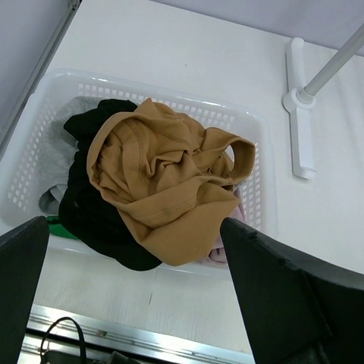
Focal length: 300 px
The range from the camera to the basket seen at <262, 152> is 42 cm.
Measured left/right from the fingertips, the basket seen at <262, 152> sits 17 cm right.
